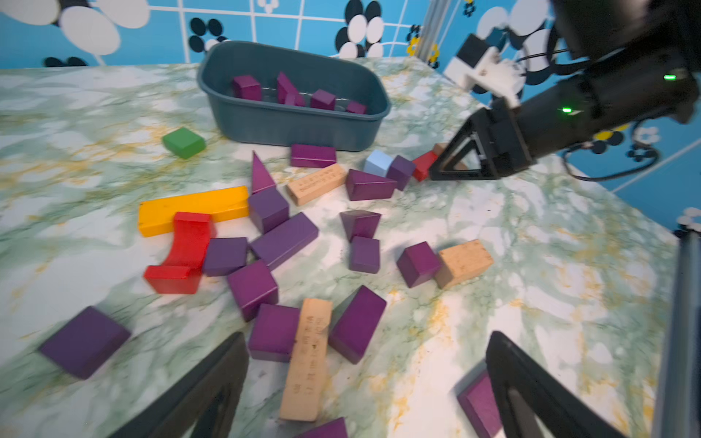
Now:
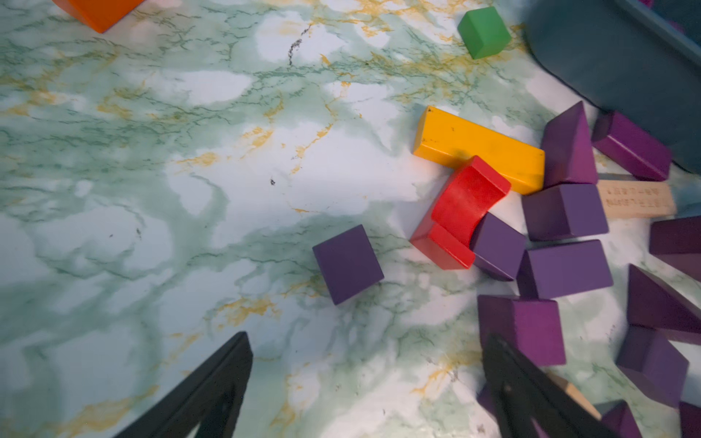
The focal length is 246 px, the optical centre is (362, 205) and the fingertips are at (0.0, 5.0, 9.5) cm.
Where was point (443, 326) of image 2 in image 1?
[207, 329]
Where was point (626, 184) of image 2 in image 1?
[311, 175]
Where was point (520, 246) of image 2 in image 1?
[242, 244]
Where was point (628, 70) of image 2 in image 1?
[275, 124]
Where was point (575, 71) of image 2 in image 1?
[257, 136]
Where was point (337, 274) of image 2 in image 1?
[70, 354]
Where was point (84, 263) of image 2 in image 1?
out of view
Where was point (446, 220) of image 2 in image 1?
[177, 261]
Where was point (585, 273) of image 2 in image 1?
[297, 233]
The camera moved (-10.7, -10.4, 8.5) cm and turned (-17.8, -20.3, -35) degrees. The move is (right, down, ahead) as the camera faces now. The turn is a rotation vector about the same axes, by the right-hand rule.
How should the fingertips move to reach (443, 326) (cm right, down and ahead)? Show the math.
Match in image 1: (207, 329)
Lens distortion: small
Corrected for the turn = (207, 329) rotated by (17.8, 20.3, 35) degrees = (298, 172)
Parallax in y = 172 - 326 = -154 px
Pixels from centre = 172 - 205 = -33 px
Depth = (focal length * move down - pixels from centre * move ahead) / parallax = (246 * (-10.4) - (-33) * 8.5) / (-154) = (-2558.4 - (-280.5)) / (-154) = -2277.9 / (-154) = 14.8 cm
Right of the camera: about 4.9 cm
Down from the camera: about 6.8 cm
Offset = (right, down, depth) - fingertips = (4.9, 6.8, 14.8) - (0.0, 5.0, 9.5) = (4.9, 1.8, 5.3) cm
Between the fingers? no
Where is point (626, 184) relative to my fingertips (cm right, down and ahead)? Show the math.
Match in image 1: (311, 175)
Lens distortion: small
Corrected for the turn = (311, 175) rotated by (17.8, 20.3, 35) degrees = (448, 96)
Parallax in x = 448 - 626 = -178 px
Pixels from centre = 448 - 362 = 86 px
Depth = (focal length * move right - pixels from centre * move ahead) / parallax = (246 * (-10.7) - 86 * 8.5) / (-178) = (-2632.2 - 731) / (-178) = -3363.2 / (-178) = 18.9 cm
Right of the camera: about 20.4 cm
Down from the camera: about -1.4 cm
Offset = (right, down, depth) - fingertips = (20.4, -1.4, 18.9) - (0.0, 5.0, 9.5) = (20.4, -6.4, 9.4) cm
Between the fingers? no
